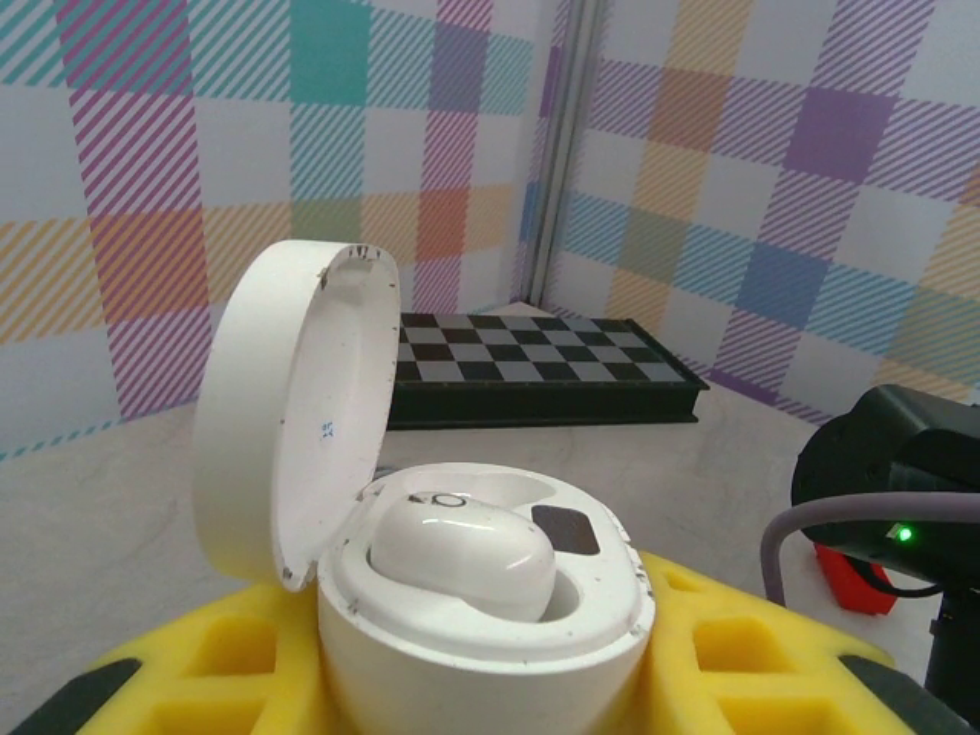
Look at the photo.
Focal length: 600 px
**Which way, left or right, is the correct direction to pan the camera to centre the charging case at pixel <273, 375>?**
Left

**Numbering the items starting from the image's right edge, which gets number 1, the small white earbud at pixel <461, 547> or the red block at pixel <852, 593>?**
The red block

**After a horizontal mirror of the image, is the small white earbud at pixel <461, 547> found to the right or left of the red block at pixel <852, 593>?**
Right

**If the robot was trying to centre the charging case at pixel <273, 375>, did its aim overshoot to the right?**
Yes

